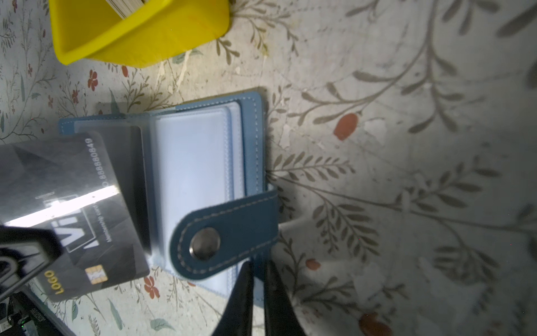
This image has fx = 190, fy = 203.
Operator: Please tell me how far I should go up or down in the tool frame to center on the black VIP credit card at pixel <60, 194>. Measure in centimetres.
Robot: Up 3.4 cm
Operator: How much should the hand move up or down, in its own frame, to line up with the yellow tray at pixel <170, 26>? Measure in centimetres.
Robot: Up 10.1 cm
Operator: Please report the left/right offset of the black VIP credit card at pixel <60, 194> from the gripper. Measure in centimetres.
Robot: Left 10.1 cm
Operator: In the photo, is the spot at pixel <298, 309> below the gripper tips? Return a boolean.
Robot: True
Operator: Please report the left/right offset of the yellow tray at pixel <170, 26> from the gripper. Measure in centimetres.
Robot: Left 3.9 cm
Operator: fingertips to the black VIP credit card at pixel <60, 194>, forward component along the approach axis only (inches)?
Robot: 0.6 in
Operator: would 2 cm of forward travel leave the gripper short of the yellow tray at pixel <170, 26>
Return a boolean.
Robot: True
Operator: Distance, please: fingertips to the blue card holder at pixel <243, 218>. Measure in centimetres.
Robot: 4.2 cm
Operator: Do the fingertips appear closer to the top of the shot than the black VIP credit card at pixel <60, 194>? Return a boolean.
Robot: False
